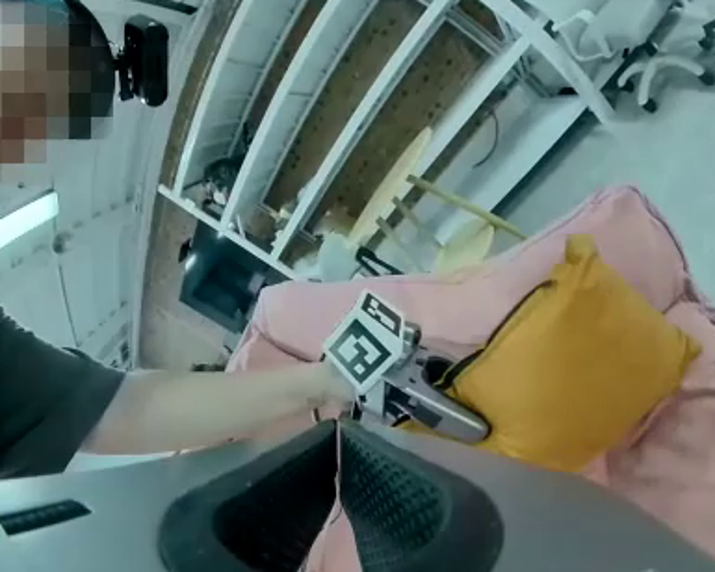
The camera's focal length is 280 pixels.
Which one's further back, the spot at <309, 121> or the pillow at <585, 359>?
The spot at <309, 121>

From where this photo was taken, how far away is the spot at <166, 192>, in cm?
About 173 centimeters

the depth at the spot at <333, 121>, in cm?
About 188 centimeters

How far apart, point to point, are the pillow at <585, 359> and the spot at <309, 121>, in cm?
About 221 centimeters

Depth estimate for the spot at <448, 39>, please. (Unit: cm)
About 147 centimeters

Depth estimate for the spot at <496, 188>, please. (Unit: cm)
About 146 centimeters

